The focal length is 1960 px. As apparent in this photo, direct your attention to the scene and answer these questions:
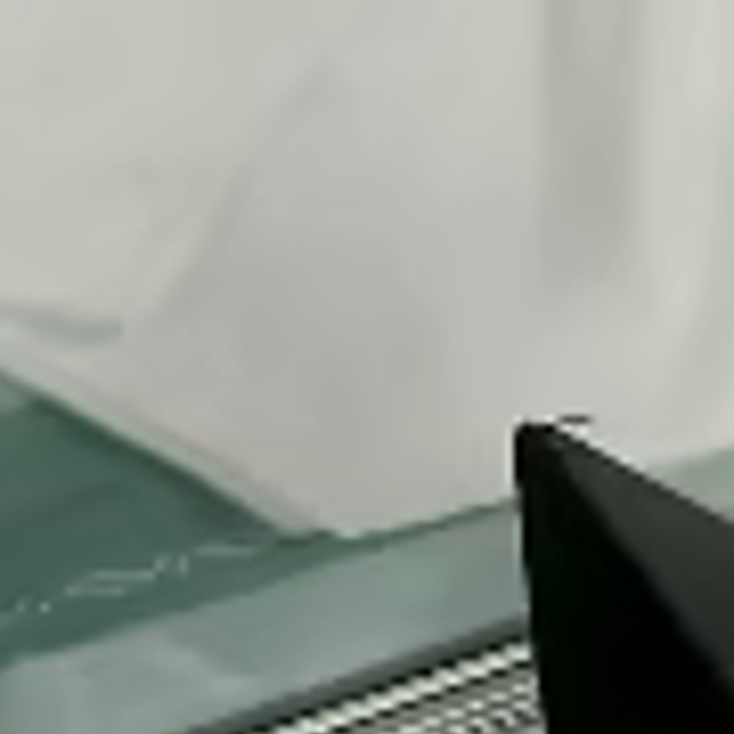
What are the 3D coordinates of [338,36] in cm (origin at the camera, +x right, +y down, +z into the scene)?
(-0.6, -6.6, 39.0)

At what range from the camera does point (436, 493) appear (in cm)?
49.3

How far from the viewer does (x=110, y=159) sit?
377 millimetres

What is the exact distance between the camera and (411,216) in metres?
0.430

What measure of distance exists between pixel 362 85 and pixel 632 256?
102 millimetres

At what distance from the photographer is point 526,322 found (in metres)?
0.470

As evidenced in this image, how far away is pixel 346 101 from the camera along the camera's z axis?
401mm

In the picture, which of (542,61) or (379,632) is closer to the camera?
(542,61)

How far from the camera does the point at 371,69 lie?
400 mm

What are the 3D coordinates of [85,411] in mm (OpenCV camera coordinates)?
(-59, 10, 412)

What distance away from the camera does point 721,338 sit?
508 millimetres

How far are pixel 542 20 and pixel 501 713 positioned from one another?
0.728 feet

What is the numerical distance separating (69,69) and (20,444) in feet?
0.295

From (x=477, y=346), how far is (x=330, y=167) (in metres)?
0.076

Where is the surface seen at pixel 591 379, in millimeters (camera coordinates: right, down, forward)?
(55, 3, 491)

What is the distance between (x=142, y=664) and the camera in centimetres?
47.5

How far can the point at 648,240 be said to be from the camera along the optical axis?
18.65 inches

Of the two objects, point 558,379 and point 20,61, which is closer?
point 20,61

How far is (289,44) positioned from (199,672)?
0.175 metres

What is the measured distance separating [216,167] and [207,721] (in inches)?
6.70
